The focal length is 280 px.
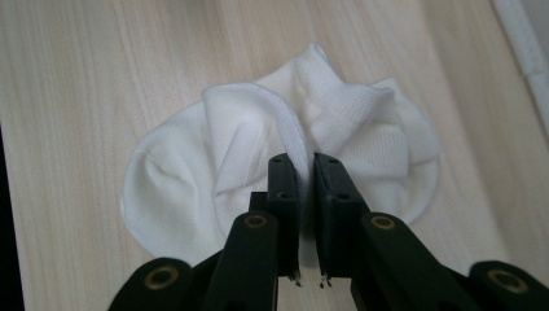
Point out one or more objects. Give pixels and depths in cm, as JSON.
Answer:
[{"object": "sock", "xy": [194, 188], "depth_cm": 14.3}]

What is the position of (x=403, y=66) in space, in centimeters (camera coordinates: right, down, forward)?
(6.9, -4.7, 14.9)

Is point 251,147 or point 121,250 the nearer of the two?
point 251,147

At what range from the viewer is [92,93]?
0.160 metres

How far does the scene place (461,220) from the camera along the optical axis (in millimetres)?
136

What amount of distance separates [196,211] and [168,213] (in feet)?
0.045

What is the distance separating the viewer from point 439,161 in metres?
0.140

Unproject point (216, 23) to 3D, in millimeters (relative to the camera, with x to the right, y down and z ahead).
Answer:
(-33, -75, 161)

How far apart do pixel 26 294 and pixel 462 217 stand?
0.225 m

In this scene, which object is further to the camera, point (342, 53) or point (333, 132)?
point (342, 53)

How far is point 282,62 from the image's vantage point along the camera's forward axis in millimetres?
154

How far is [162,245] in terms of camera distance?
0.137m

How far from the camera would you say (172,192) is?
0.472 ft

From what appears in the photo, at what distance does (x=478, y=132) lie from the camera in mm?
141

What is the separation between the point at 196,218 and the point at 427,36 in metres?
0.154

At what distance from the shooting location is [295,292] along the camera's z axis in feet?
0.425

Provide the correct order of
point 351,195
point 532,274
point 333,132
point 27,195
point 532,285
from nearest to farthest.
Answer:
point 532,285, point 351,195, point 333,132, point 532,274, point 27,195

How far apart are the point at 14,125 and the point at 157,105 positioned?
0.084m
